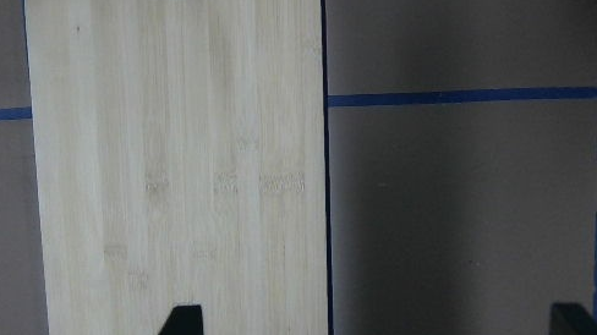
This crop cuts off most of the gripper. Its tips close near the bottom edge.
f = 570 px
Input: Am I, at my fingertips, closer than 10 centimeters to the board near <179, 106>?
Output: no
